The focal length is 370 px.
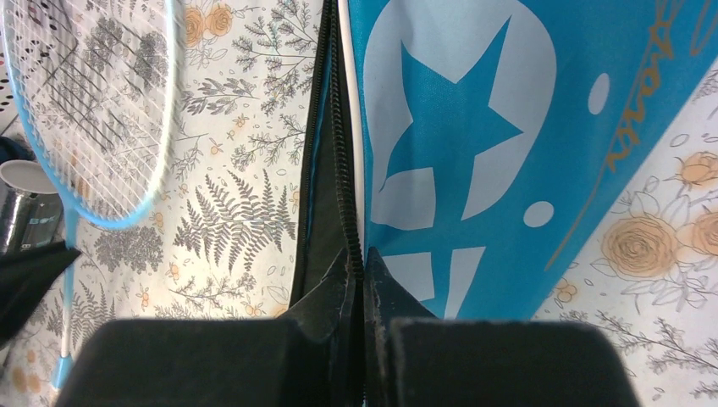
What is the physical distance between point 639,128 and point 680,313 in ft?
0.380

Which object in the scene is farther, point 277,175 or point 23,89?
point 23,89

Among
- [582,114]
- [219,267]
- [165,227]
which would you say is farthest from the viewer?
[165,227]

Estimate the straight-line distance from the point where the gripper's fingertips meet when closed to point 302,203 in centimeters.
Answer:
18.4

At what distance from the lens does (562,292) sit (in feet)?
0.812

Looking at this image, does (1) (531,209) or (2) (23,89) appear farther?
(2) (23,89)

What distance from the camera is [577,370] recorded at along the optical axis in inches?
1.22

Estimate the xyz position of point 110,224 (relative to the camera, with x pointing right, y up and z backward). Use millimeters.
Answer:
(-300, -20, -431)

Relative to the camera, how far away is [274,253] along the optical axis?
340 mm

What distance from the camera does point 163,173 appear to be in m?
0.391

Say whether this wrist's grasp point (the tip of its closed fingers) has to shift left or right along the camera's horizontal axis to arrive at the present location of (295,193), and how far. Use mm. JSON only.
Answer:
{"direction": "left", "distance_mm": 58}

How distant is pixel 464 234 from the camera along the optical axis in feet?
0.766

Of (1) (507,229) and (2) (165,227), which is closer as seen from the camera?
(1) (507,229)

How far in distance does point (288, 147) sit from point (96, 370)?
306 mm

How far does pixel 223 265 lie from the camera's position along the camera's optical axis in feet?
1.200

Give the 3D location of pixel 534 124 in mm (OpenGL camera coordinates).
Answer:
(107, 52, -227)

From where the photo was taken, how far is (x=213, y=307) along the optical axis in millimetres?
374

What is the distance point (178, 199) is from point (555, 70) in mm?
360

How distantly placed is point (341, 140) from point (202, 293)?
32.7 centimetres

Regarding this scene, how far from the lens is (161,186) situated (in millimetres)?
393

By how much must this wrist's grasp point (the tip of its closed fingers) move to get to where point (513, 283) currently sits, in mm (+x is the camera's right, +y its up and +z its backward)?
(104, -33, -100)

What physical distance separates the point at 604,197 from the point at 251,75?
30.2cm

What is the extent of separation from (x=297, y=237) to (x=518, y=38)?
227 millimetres

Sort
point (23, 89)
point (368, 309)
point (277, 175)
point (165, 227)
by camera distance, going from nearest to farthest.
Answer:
point (368, 309) → point (277, 175) → point (165, 227) → point (23, 89)

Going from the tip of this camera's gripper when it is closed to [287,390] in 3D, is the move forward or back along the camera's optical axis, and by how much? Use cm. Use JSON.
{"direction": "back", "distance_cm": 11.6}

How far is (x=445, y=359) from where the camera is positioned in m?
0.032

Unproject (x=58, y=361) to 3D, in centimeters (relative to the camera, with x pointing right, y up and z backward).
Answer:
(-41.4, -20.9, -49.4)
